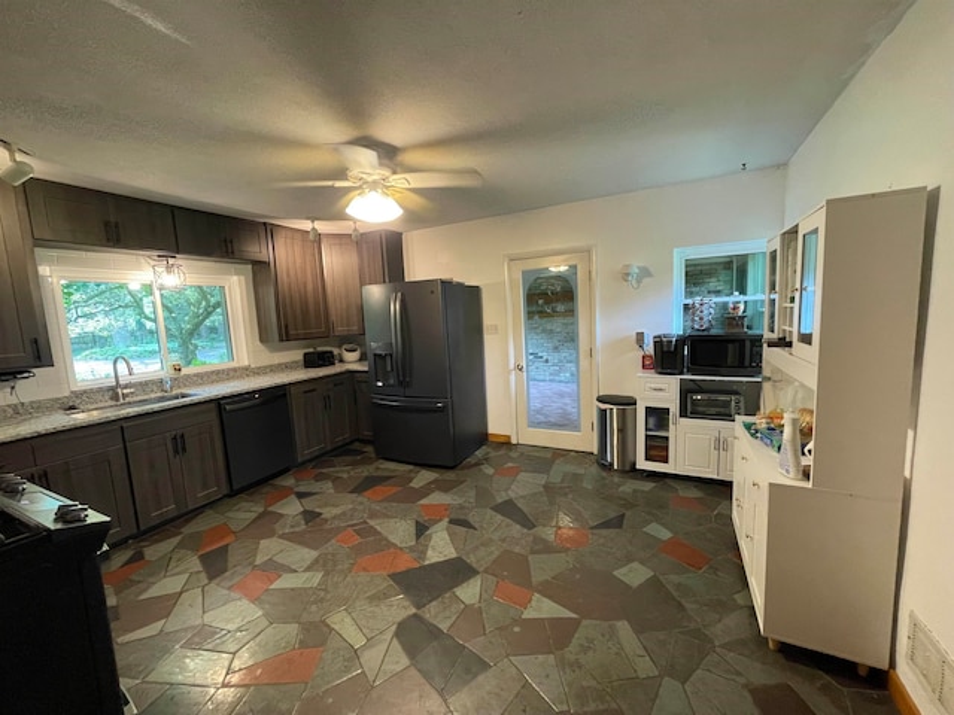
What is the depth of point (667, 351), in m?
3.316
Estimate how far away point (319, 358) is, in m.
4.727
